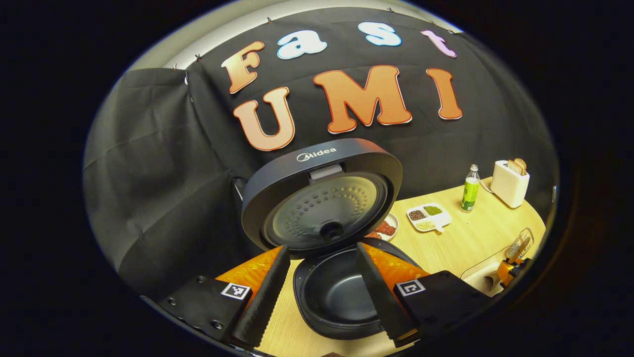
how far the dark inner pot located at (337, 292) from pixel (290, 155)
1) 18 cm
2) 35 cm
3) 71 cm
4) 144 cm
2
Now determine: pixel (338, 108) or the dark inner pot located at (337, 292), which is farther from the camera?
1) pixel (338, 108)
2) the dark inner pot located at (337, 292)
1
Who's closer to the camera, pixel (290, 155) or pixel (216, 171)?
1) pixel (290, 155)
2) pixel (216, 171)
1
Could you estimate how far pixel (211, 191) is from the camera?
1) 143 cm
2) 70 cm
2
what is distance of pixel (316, 258) to the camera
1) 9 cm
2) 31 cm
3) 17 cm
2
For this image, determine the depth of pixel (204, 264).
1) 49 cm
2) 83 cm
1
Can you tell how far pixel (293, 135) is from the camera?
1) 21 cm
2) 69 cm
3) 38 cm
4) 124 cm
2
what's the real distance pixel (293, 135) to pixel (204, 264)
1) 388 cm
2) 81 cm
3) 177 cm
4) 850 cm
2
